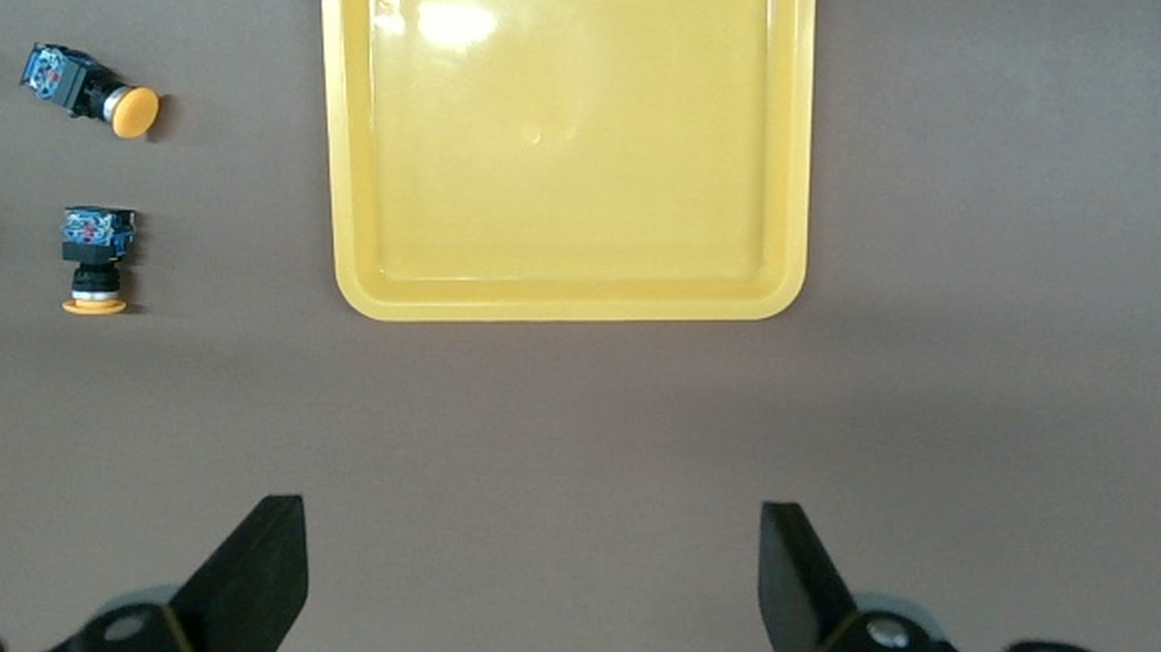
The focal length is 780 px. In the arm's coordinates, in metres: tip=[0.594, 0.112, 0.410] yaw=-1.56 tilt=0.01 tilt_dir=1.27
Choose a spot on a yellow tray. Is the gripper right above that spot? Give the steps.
Yellow tray: pixel (570, 115)
Spot straight below the gripper: (577, 255)
Error right in the image ≈ -0.004 m
Error up in the image ≈ 0.103 m
Image right, in the arm's axes = (cos(yaw), sin(yaw)) = (cos(-1.56), sin(-1.56)) = (0.011, -1.000)
Image up, in the arm's axes = (-sin(yaw), cos(yaw)) = (1.000, 0.011)
Move = error right × image right + error up × image up = -0.004 × (0.011, -1.000) + 0.103 × (1.000, 0.011) = (0.103, 0.005) m
Goal = tip + move = (0.594, 0.112) + (0.103, 0.005) = (0.697, 0.117) m
Distance to move = √(0.103² + 0.005²) = 0.103 m
Lined up (within 0.02 m)? 0.103 ≥ 0.02, so no
